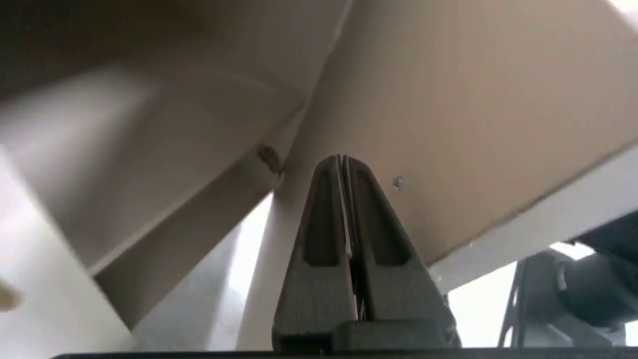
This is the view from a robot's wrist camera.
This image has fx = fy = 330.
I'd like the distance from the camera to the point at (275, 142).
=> About 23 in
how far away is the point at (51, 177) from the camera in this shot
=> About 12 in
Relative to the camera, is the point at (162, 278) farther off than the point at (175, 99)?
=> Yes
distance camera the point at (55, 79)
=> About 14 in
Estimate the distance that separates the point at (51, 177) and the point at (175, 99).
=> About 6 in
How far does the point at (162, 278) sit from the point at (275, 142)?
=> About 11 in
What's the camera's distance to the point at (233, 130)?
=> About 16 in
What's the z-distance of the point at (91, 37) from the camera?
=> About 17 in
